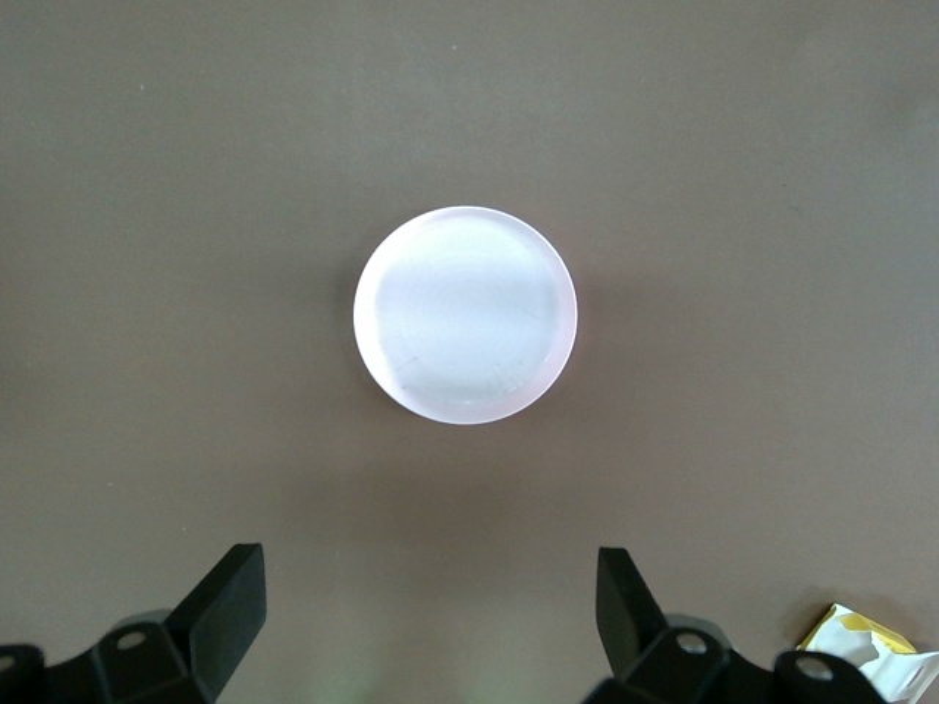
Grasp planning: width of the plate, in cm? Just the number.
18.7
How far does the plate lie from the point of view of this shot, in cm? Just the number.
48.5
